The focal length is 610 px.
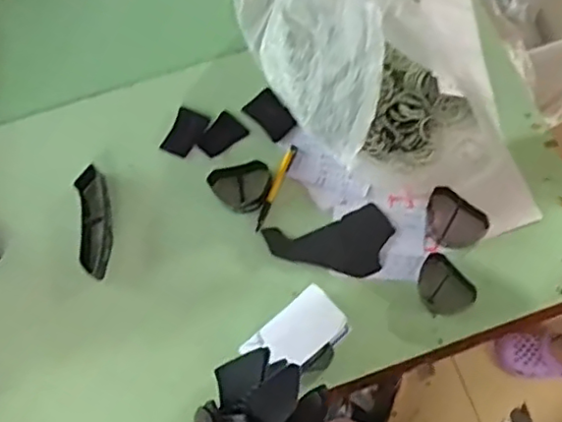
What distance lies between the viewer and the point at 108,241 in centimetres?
87.2

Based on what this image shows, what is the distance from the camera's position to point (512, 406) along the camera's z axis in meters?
1.41

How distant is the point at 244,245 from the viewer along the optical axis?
0.84m

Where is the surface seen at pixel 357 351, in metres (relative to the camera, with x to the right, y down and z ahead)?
(0.101, 0.182, 0.787)

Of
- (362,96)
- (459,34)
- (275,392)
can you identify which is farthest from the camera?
(459,34)

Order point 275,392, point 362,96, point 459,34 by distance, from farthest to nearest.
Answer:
point 459,34
point 362,96
point 275,392

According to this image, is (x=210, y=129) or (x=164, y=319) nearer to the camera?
(x=164, y=319)

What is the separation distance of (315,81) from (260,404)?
56.7cm

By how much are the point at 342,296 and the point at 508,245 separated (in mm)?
235

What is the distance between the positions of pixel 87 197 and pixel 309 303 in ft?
1.19

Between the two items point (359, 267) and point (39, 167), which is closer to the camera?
point (359, 267)

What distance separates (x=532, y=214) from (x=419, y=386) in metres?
0.77

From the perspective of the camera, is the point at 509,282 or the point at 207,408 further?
the point at 509,282

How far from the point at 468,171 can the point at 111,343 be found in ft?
1.71

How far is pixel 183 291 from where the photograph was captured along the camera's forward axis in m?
0.83

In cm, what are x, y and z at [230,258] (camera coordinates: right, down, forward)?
(-6.4, 6.3, 83.7)

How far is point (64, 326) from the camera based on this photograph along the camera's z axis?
84.6 centimetres

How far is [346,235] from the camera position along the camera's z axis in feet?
2.76

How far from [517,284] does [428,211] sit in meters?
0.15

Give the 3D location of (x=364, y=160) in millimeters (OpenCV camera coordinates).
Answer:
(121, -72, 862)

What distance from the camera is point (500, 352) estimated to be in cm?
143.0

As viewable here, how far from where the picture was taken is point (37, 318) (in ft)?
2.81

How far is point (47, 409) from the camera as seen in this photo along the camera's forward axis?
0.81 metres
